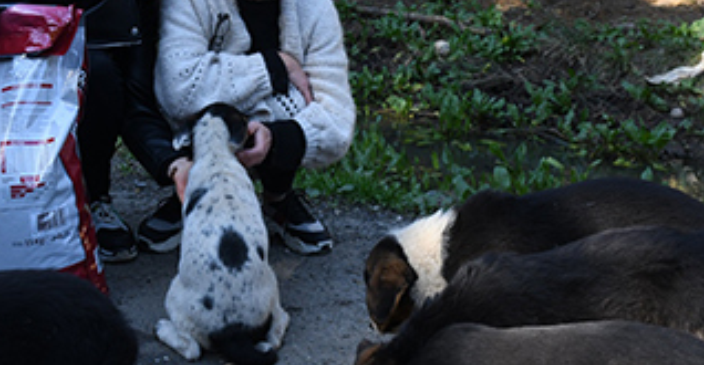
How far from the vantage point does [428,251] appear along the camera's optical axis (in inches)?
167

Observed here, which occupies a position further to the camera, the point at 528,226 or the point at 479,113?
the point at 479,113

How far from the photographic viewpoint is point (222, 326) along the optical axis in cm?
389

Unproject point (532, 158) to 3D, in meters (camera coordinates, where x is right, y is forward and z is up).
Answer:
(1.49, 8.23, 0.20)

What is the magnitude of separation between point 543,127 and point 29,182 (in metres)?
5.95

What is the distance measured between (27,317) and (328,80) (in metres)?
2.69

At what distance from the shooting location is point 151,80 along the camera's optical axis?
490 centimetres

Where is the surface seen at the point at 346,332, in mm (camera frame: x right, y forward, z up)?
(-29, 4364, -690)

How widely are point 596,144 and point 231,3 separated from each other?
4.33 metres

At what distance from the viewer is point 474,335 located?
2897 millimetres

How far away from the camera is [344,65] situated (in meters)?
5.18

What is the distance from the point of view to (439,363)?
2841mm

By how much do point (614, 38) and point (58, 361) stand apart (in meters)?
8.40

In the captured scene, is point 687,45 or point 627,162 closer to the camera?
point 627,162

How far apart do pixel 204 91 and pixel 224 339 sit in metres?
1.40

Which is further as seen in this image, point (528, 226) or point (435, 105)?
point (435, 105)

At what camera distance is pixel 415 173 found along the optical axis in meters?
7.12

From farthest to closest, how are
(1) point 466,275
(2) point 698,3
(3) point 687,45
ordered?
(2) point 698,3 > (3) point 687,45 > (1) point 466,275

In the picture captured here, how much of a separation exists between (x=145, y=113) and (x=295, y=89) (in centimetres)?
79

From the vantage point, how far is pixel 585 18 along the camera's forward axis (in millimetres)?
11332

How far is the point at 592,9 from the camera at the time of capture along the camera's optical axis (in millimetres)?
11656

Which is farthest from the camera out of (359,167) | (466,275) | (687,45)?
(687,45)

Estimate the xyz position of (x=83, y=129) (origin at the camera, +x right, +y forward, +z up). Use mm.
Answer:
(-1345, 4655, 268)
